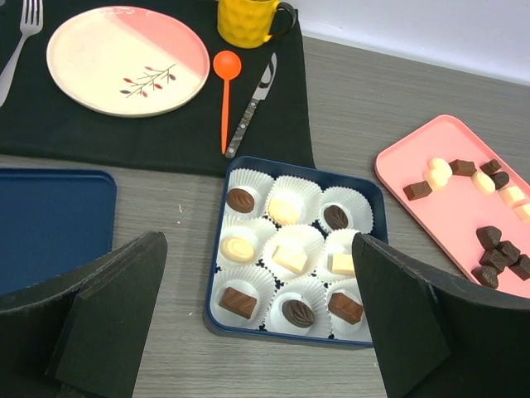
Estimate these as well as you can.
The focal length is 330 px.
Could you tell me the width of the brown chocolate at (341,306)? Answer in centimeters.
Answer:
Approximately 2.3 centimeters
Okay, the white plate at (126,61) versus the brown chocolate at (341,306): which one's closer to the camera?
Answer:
The brown chocolate
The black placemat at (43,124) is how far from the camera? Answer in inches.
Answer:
Approximately 14.7 inches
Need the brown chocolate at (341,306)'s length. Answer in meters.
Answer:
Approximately 0.038 meters
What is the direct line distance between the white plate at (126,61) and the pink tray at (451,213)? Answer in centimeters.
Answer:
Approximately 50.1 centimeters
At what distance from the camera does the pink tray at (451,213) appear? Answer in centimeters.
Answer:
Approximately 45.8 centimeters
